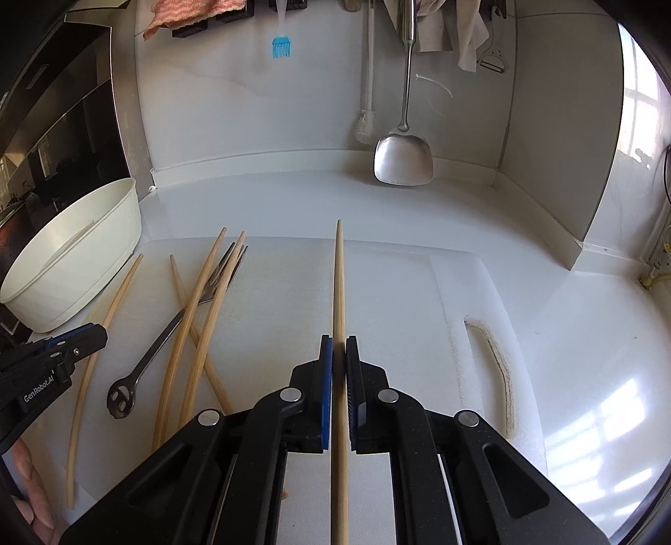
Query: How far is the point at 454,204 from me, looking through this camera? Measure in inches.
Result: 13.6in.
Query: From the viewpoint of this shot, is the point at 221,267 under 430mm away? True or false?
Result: True.
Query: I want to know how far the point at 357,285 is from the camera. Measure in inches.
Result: Roughly 7.9in from the viewpoint.
